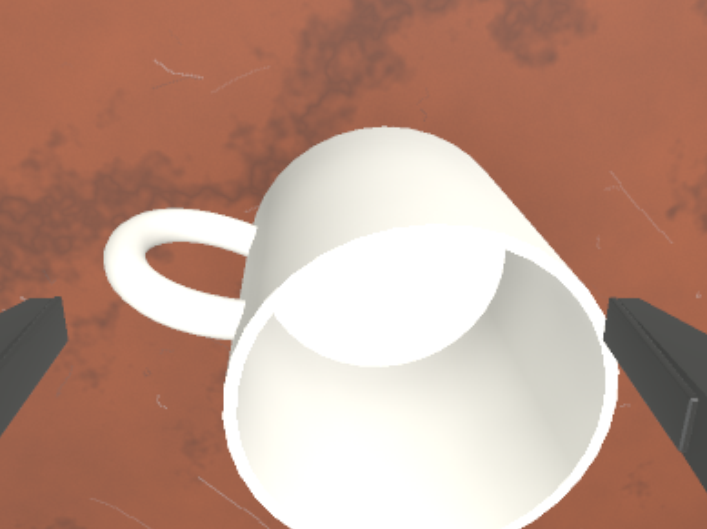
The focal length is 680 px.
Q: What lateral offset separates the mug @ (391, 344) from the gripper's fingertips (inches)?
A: right 0.7 inches
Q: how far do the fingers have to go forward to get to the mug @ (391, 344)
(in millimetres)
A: approximately 113 millimetres
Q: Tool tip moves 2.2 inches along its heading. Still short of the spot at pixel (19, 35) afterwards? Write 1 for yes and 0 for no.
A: 1
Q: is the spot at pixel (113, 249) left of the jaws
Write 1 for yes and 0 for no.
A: 1
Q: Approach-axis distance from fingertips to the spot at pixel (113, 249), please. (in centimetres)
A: approximately 5.4 centimetres
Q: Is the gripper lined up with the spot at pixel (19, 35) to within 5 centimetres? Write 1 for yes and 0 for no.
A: 0
